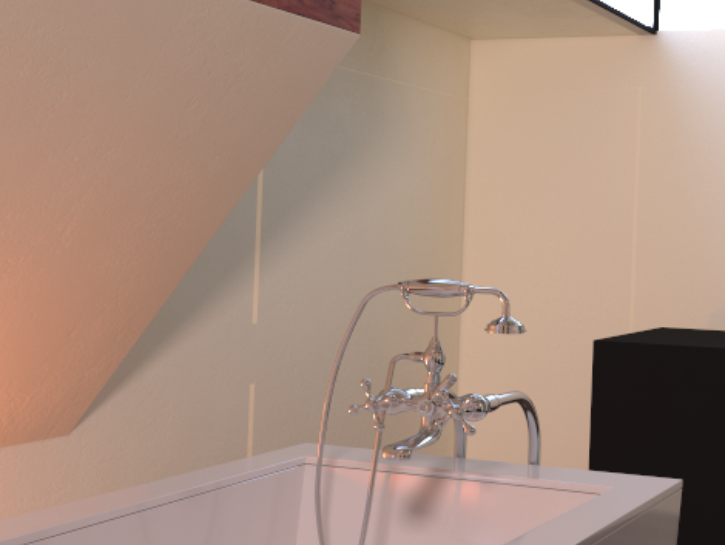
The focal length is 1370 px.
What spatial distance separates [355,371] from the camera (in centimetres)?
493

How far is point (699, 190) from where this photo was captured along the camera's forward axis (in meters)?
5.23

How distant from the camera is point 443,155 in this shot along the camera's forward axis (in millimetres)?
5497

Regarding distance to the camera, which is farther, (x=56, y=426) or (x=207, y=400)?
(x=207, y=400)

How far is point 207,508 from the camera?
2.41m

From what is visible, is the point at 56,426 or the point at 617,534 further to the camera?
the point at 56,426

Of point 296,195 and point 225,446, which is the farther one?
point 296,195

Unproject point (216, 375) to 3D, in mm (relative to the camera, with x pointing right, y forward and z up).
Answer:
(-429, 4166, -307)

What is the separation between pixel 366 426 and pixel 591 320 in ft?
3.48

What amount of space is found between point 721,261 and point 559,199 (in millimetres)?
714

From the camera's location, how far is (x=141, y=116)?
2794 mm

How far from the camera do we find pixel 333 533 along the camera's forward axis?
2646mm

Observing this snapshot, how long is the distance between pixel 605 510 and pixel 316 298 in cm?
253

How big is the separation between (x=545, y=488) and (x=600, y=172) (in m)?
3.12

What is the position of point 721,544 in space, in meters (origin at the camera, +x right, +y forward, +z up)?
(1.10, 4.12, -0.83)

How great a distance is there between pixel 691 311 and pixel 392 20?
63.4 inches

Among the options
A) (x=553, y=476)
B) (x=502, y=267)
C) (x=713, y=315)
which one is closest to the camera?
(x=553, y=476)

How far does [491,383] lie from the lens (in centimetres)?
566

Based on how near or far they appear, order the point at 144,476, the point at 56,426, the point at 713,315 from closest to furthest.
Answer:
the point at 56,426 < the point at 144,476 < the point at 713,315

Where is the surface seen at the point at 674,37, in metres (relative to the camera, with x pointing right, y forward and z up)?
(1.23, 5.28, 0.93)

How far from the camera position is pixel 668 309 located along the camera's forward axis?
5.30 m

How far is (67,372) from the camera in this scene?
11.0 feet

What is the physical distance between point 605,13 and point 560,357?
4.74ft
